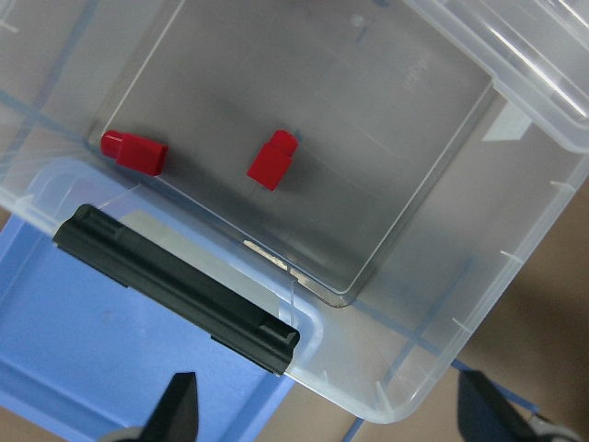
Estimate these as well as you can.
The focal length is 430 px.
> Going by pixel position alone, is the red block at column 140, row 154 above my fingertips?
Yep.
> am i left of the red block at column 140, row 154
Nope.
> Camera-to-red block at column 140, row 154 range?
Approximately 40.5 cm.
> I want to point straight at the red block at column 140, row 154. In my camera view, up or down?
Up.
